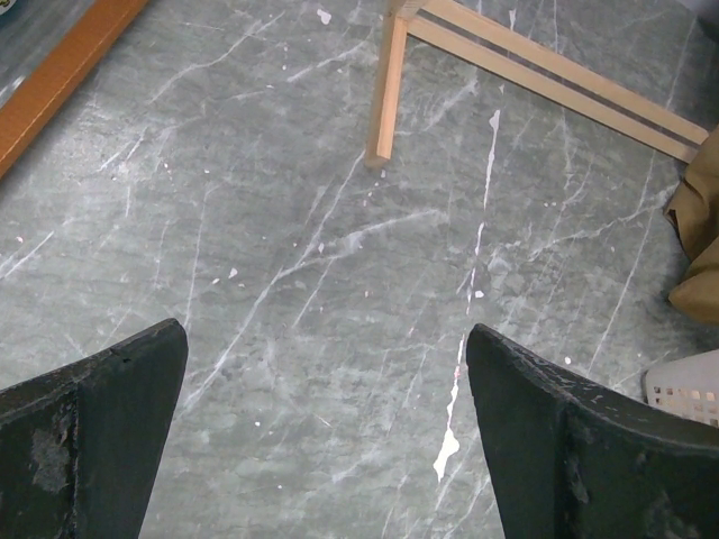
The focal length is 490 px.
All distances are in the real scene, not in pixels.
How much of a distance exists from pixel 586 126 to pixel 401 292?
0.287 m

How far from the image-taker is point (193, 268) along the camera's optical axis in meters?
0.315

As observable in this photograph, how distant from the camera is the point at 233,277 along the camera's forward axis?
1.068ft

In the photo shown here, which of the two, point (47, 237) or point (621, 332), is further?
point (621, 332)

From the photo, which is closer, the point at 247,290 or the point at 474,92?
the point at 247,290

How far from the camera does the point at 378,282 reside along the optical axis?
372 millimetres

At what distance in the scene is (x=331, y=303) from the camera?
0.353 m

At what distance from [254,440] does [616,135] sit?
0.472m

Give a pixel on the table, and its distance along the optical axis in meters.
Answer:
[297,225], 0.351 meters

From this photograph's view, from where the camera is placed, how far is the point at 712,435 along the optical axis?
0.069 m

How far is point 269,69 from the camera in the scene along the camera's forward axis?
0.359 m

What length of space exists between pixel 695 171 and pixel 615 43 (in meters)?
0.166

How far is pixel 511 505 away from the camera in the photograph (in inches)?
4.31

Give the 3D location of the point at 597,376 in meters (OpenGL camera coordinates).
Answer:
(0.221, -0.100, -0.455)

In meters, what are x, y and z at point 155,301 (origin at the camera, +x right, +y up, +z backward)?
(-0.129, -0.020, -0.302)

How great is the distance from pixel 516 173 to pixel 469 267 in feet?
0.356

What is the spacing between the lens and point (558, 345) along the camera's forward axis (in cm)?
44.1

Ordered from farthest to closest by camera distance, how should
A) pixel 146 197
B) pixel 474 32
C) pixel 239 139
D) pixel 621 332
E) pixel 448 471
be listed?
pixel 621 332
pixel 474 32
pixel 448 471
pixel 239 139
pixel 146 197
